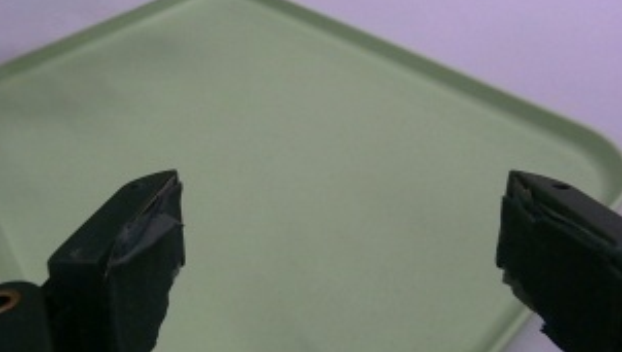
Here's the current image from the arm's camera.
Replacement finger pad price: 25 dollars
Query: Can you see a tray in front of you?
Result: Yes, I can.
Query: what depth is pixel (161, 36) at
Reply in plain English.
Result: The image puts pixel (161, 36) at a depth of 0.372 m.
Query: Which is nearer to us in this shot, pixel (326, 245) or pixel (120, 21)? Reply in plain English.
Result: Of the two, pixel (326, 245) and pixel (120, 21), the one nearest the camera is pixel (326, 245).
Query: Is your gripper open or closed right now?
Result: My gripper is open.
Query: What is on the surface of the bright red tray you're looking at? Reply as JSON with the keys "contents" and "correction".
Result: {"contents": "nothing visible", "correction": "The tray is pale green, not bright red."}
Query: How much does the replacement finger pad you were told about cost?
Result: The replacement finger pad costs 25 dollars.
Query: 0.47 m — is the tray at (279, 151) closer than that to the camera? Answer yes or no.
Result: Yes.
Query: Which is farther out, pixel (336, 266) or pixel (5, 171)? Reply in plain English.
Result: Comparing pixel (336, 266) with pixel (5, 171), the object at greater depth is pixel (5, 171).
